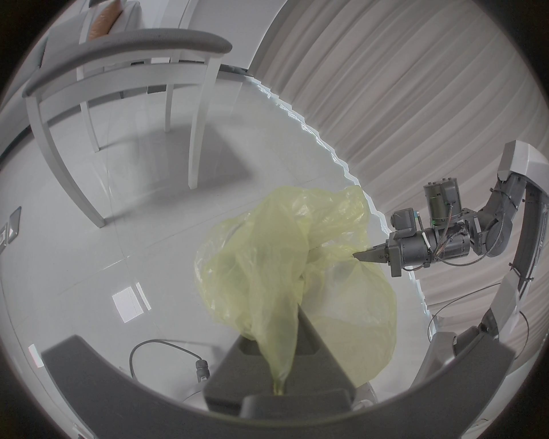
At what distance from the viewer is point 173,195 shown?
444 mm

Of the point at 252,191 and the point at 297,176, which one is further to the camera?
the point at 297,176

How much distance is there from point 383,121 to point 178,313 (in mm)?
1573

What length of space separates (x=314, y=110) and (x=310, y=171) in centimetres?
77.1

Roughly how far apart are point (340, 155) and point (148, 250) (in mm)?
1420

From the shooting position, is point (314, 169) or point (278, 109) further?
point (278, 109)

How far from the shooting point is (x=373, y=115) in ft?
2.832

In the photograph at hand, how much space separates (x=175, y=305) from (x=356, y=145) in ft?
4.825

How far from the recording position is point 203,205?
0.480 m

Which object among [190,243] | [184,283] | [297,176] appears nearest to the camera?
[184,283]

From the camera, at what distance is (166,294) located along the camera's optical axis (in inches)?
12.43

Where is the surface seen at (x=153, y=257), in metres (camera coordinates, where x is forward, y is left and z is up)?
(0.337, 0.342, -0.104)

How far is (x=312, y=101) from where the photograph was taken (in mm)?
1153

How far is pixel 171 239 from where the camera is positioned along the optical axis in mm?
385

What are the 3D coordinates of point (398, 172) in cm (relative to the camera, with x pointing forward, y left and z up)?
(89.7, -94.4, 36.8)

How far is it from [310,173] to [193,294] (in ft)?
2.816

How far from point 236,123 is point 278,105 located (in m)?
0.808

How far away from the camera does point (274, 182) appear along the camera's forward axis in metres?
0.694

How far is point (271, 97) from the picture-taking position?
134.0cm

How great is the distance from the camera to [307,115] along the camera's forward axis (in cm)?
123.7

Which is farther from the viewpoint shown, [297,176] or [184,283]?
[297,176]

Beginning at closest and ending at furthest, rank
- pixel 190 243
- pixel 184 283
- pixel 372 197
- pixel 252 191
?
pixel 184 283 → pixel 190 243 → pixel 252 191 → pixel 372 197

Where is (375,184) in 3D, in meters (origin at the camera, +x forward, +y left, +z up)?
(1.055, -0.826, 0.298)
